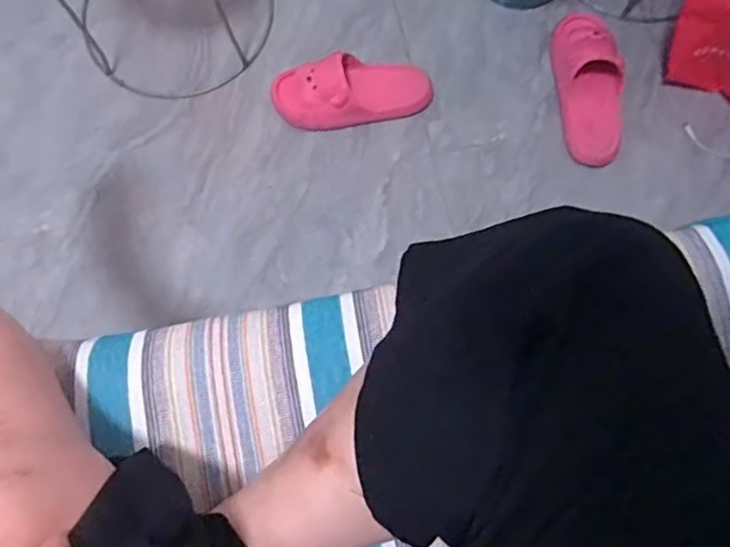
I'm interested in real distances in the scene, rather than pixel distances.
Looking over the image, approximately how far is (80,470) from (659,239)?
374 millimetres

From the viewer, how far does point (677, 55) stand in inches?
44.34

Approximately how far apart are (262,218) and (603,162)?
0.61 m

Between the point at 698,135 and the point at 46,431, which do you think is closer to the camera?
the point at 46,431

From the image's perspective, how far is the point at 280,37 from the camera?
3.682 ft

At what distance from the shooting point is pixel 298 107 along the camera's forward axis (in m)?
1.03

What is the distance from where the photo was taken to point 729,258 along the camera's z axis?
1.524 feet

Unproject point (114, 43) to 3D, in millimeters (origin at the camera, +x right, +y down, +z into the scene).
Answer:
(-478, -440, 1124)

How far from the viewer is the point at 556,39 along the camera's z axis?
1109 millimetres

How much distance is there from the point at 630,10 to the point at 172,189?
0.98 m

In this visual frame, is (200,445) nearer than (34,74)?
Yes

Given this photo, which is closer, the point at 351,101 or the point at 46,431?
the point at 46,431

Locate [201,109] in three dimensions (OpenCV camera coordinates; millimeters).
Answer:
(-304, -304, 1090)

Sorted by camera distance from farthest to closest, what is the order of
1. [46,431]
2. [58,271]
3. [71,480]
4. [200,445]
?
[58,271] > [200,445] > [46,431] > [71,480]

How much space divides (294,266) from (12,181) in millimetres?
526

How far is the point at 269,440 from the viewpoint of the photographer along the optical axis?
43.5 cm

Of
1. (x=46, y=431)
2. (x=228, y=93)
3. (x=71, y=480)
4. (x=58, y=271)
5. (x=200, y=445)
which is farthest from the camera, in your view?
(x=228, y=93)

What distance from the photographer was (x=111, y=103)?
1086 millimetres

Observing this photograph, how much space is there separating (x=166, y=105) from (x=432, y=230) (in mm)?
547

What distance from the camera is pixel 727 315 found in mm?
453

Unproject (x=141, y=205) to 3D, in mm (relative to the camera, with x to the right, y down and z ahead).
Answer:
(-387, -119, 1020)

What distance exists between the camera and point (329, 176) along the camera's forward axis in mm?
1039

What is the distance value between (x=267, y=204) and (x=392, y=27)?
1.422ft
